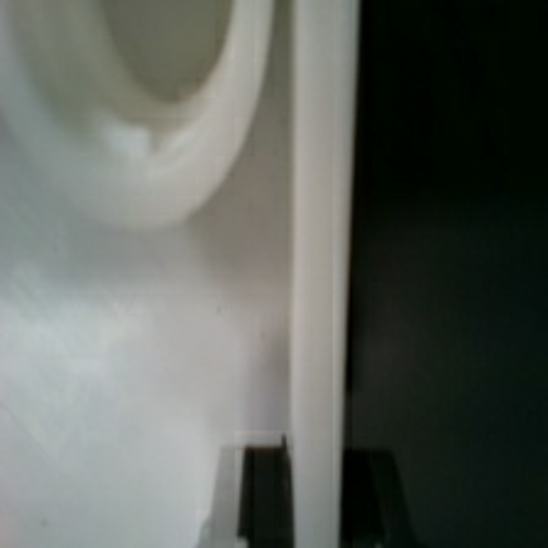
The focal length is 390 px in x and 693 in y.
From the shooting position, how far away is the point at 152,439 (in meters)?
0.12

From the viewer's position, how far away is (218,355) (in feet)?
0.38

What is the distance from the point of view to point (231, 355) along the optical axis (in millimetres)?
115
